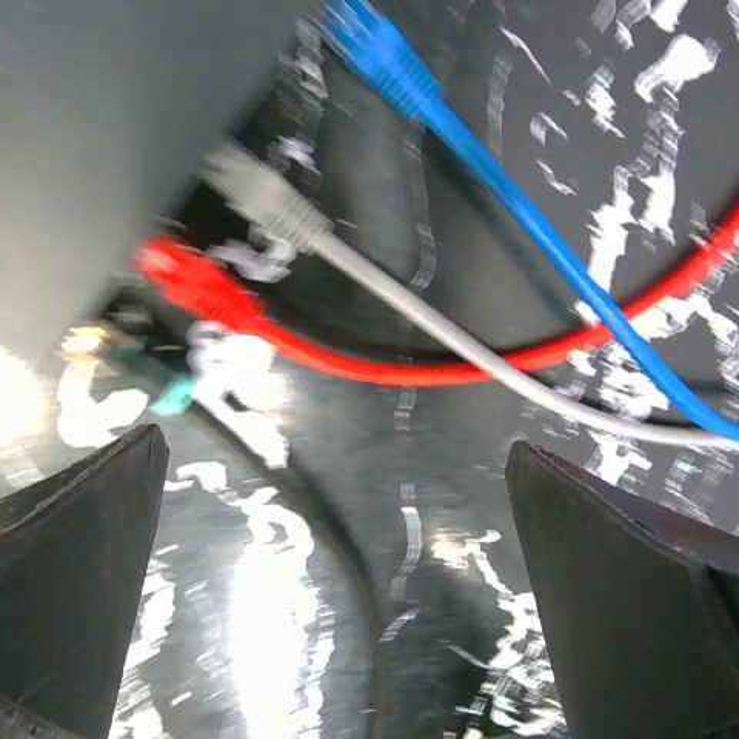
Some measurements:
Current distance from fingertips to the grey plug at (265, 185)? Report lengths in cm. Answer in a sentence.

From the end effector fingertips to the grey plug at (265, 185) it is 7.0 cm.

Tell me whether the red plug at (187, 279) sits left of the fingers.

yes

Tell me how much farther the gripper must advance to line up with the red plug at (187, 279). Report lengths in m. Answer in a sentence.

Moving straight along its axis, the tool tip reaches the level of the red plug at (187, 279) after 0.039 m.

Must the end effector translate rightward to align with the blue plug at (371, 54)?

yes

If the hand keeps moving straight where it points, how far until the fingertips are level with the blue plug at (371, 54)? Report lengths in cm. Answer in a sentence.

In the pointing direction, the distance still to close between the jaws and the blue plug at (371, 54) is 7.1 cm.

